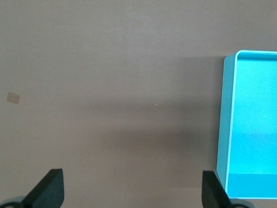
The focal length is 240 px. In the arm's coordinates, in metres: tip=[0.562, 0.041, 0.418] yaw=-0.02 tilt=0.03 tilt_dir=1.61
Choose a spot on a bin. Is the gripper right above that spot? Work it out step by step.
Bin: at (229, 120)
Spot straight below the gripper: (145, 99)
Error right in the image ≈ 0.179 m
Error up in the image ≈ -0.036 m
Image right, in the arm's axes = (cos(yaw), sin(yaw)) = (cos(-0.02), sin(-0.02)) = (1.000, -0.020)
Image up, in the arm's axes = (-sin(yaw), cos(yaw)) = (0.020, 1.000)
Move = error right × image right + error up × image up = 0.179 × (1.000, -0.020) + (-0.036) × (0.020, 1.000) = (0.178, -0.040) m
Goal = tip + move = (0.562, 0.041) + (0.178, -0.040) = (0.740, 0.001) m
Length of the move = √(0.178² + (-0.040)²) = 0.182 m
Lined up (within 0.02 m)? 0.182 ≥ 0.02, so no
